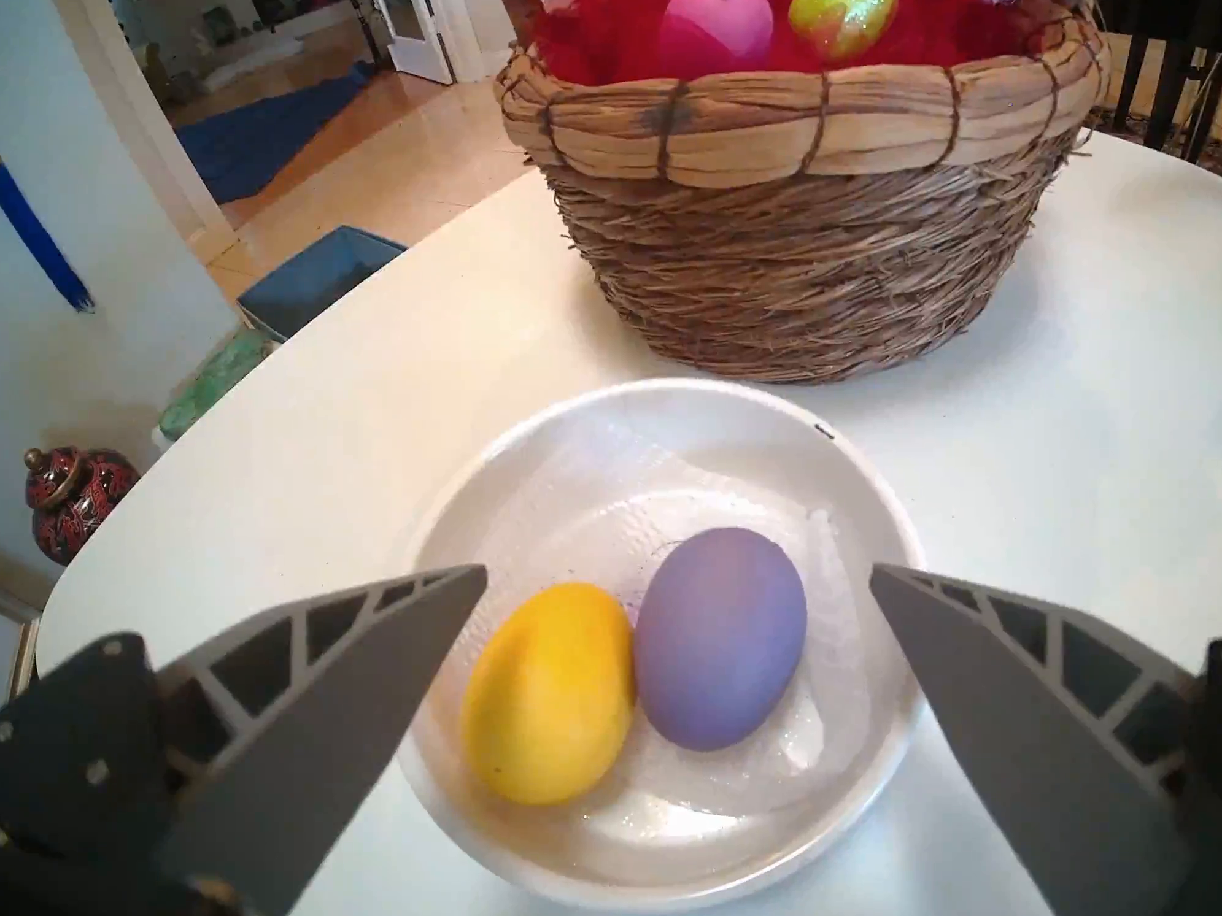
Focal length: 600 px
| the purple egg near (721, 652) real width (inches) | 1.5 |
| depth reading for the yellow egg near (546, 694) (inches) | 5.2 |
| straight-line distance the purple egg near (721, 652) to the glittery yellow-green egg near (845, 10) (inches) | 8.5 |
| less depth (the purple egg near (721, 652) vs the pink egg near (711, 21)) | purple egg |
